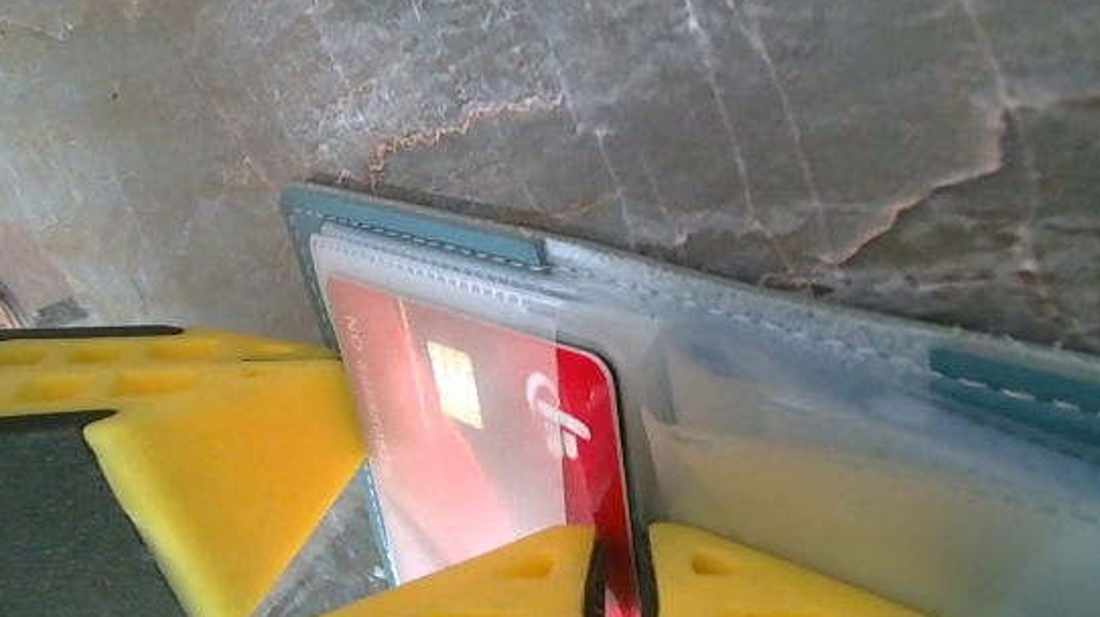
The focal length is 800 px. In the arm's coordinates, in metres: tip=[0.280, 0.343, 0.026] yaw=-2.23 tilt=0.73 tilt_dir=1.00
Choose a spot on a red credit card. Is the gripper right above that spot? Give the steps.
Red credit card: pixel (479, 408)
Spot straight below the gripper: (625, 555)
Offset right in the picture ≈ -0.027 m
Offset up in the picture ≈ 0.007 m
Picture right, in the arm's axes = (cos(yaw), sin(yaw)) = (cos(-2.23), sin(-2.23)) = (-0.612, -0.790)
Picture up, in the arm's axes = (-sin(yaw), cos(yaw)) = (0.790, -0.612)
Move = offset right × picture right + offset up × picture up = -0.027 × (-0.612, -0.790) + 0.007 × (0.790, -0.612) = (0.022, 0.017) m
New position = tip + move = (0.280, 0.343) + (0.022, 0.017) = (0.302, 0.360) m
Distance to move = √(0.022² + 0.017²) = 0.028 m
Lined up (within 0.02 m)? 0.028 ≥ 0.02, so no
